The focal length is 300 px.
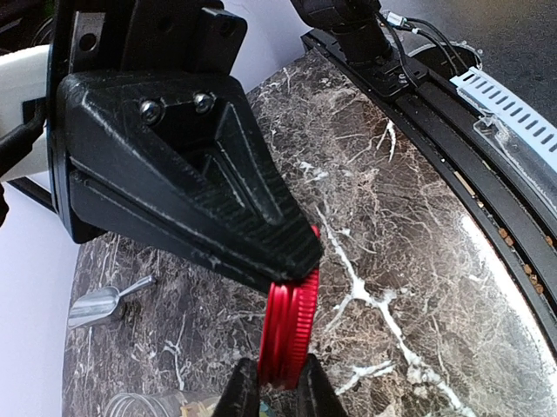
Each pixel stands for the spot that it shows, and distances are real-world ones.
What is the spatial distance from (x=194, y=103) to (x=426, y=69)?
12.63 inches

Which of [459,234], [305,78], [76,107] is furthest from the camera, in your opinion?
[305,78]

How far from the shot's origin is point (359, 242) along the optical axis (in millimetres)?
254

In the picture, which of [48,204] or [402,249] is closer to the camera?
[402,249]

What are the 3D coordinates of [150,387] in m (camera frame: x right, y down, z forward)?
(-0.147, 0.217, 0.299)

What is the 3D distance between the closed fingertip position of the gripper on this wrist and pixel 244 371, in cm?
1.7

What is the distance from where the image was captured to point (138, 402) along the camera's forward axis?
14.2 cm

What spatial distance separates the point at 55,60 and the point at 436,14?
0.488 m

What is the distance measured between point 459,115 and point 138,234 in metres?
0.303

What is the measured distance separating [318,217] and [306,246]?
8.41 inches

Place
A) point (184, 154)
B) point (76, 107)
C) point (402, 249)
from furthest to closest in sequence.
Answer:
point (402, 249) → point (184, 154) → point (76, 107)

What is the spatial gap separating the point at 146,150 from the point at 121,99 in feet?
0.059

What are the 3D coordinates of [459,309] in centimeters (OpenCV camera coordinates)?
(13.6, 7.2, 17.8)

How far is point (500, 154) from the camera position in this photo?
0.206m

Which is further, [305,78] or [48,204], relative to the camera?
[48,204]

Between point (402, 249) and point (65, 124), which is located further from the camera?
point (402, 249)

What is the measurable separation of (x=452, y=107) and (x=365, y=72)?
133 millimetres

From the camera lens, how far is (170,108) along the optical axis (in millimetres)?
80

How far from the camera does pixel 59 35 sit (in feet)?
0.207

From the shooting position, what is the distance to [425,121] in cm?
27.3

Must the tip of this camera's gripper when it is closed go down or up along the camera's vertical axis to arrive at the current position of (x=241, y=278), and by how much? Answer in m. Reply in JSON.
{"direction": "up", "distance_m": 0.035}

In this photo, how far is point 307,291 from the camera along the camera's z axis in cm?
7.8

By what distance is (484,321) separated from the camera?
163mm

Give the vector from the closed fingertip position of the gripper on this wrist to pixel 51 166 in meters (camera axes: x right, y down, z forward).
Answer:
(-0.089, -0.071, 0.002)

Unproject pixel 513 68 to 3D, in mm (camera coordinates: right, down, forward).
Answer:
(268, -157, 228)

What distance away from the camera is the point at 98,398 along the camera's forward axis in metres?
0.341

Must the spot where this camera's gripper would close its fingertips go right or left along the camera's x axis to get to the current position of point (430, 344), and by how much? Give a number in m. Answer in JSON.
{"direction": "right", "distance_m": 0.111}
